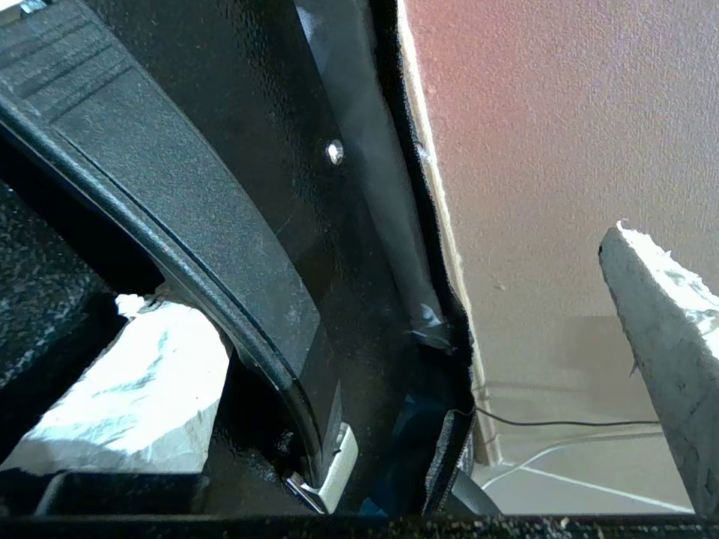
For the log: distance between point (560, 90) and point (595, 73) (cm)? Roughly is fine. approx 3 cm
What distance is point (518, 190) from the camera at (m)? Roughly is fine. I'd say 0.44 m.
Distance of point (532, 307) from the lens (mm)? 544 mm from the camera.
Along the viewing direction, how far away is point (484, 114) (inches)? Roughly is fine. About 16 in.
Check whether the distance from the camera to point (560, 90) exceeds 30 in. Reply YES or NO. NO
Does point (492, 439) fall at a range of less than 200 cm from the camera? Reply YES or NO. YES
